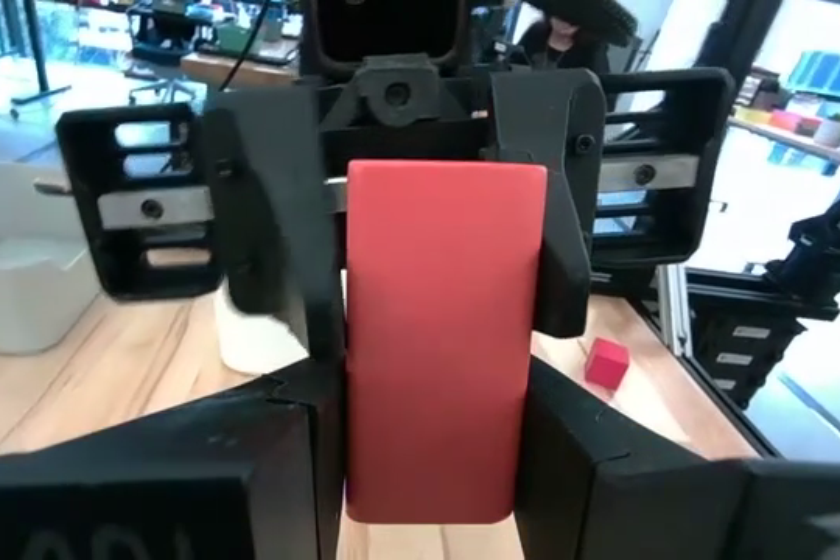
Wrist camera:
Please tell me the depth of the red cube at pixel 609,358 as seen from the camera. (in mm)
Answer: 447
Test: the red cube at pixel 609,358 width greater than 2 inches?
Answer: No
